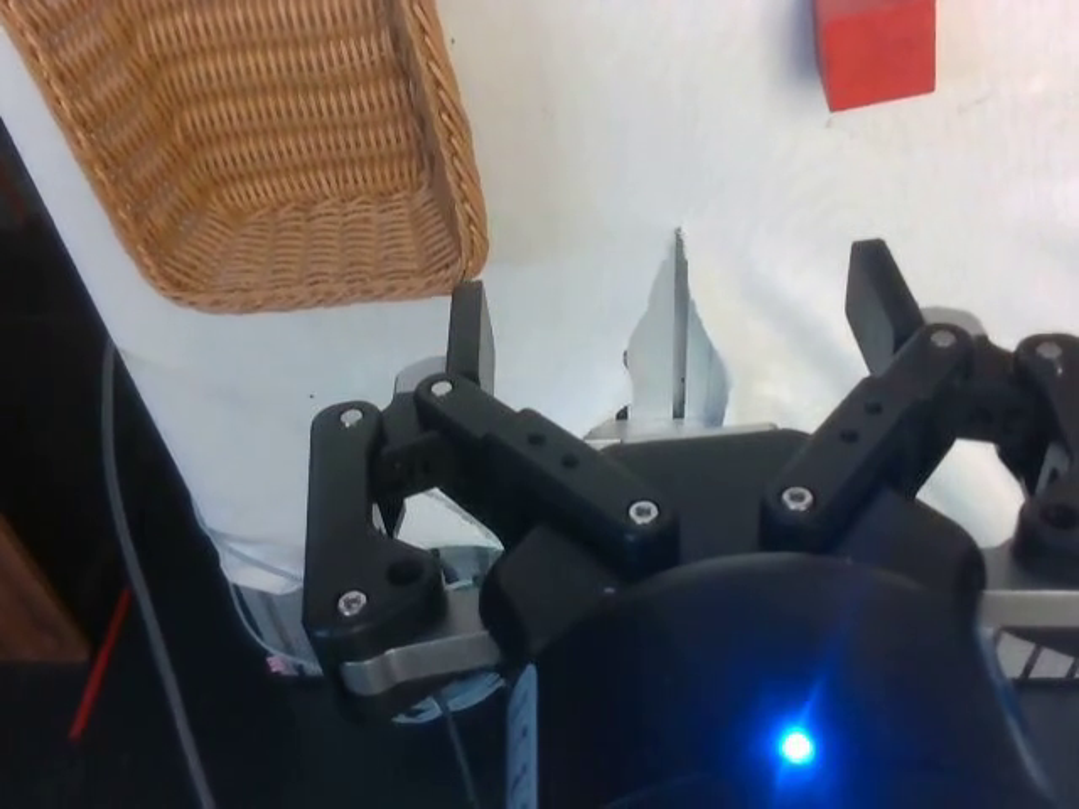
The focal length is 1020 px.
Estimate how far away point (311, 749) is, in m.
1.00
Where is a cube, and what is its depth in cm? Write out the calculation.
Location: (874, 42)
Endpoints: (818, 55), (934, 55)
Size in the image = 934 - 818 = 116 px
Real size: about 5.2 cm
Depth = focal length * real size / size in the image = 1020 * 5.2 / 116 = 45.7 cm
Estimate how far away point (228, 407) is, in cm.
74.1
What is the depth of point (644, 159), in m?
0.58
